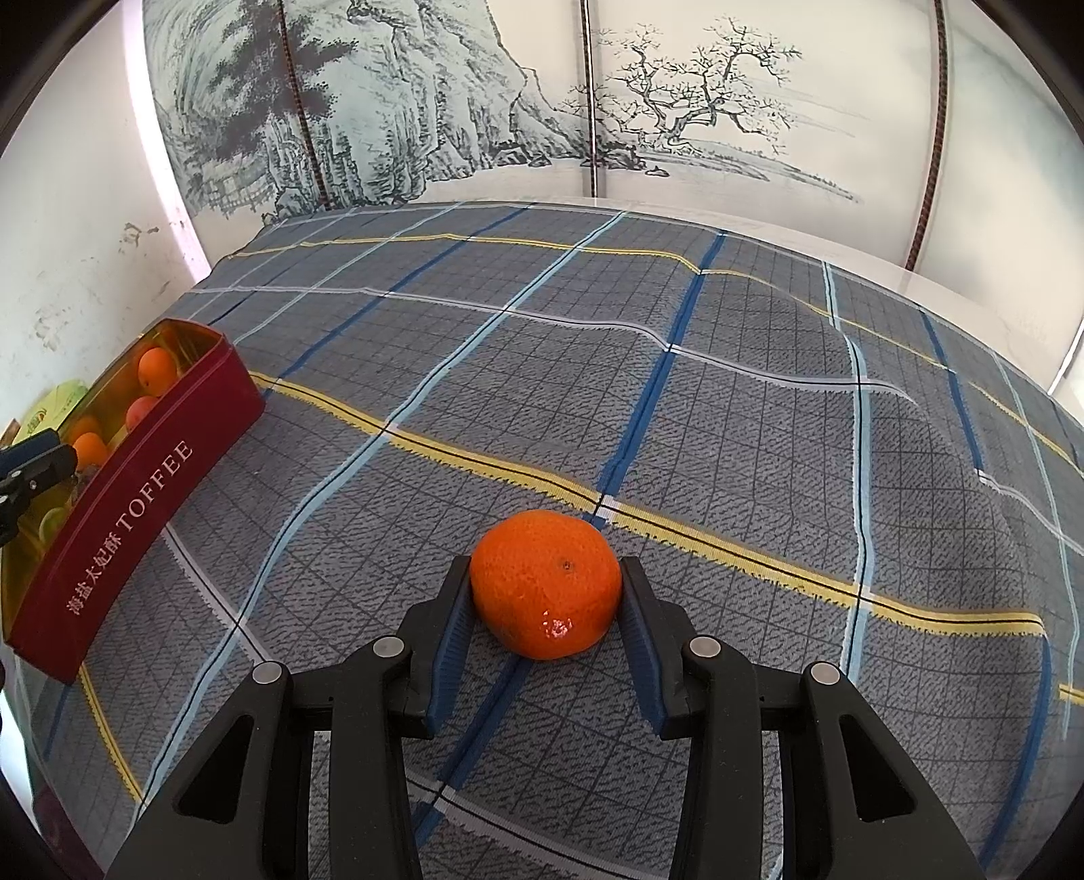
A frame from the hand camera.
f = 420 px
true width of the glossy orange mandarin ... 3.8 cm.
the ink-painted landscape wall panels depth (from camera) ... 43.9 cm.
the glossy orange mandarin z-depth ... 9.6 cm.
